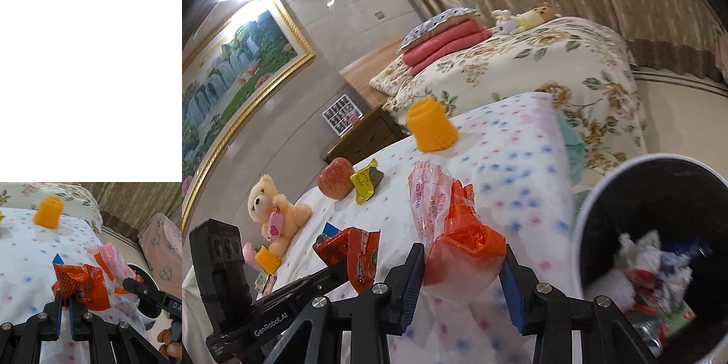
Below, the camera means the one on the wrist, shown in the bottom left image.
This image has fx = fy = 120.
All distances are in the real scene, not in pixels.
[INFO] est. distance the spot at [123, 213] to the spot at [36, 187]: 1588 millimetres.
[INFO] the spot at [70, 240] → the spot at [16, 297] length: 183 millimetres.
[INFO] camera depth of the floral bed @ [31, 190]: 622 millimetres.
